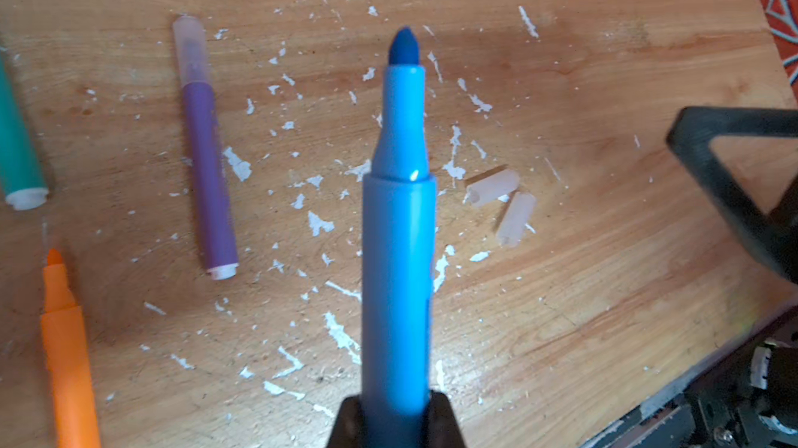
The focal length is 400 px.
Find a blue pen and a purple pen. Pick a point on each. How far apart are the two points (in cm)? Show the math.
Blue pen: at (399, 189), depth ≈ 7.5 cm
Purple pen: at (211, 197), depth ≈ 21.1 cm
Gap across the image ≈ 9.4 cm
Depth gap = 21.1 - 7.5 = 13.6 cm
Total distance = √(gap across the image² + depth gap²) = √(9.4² + 13.6²) = 16.5 cm
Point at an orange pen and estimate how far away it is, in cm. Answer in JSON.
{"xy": [63, 326], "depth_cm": 17.9}
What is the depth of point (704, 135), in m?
0.15
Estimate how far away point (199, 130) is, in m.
0.21
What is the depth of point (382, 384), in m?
0.08
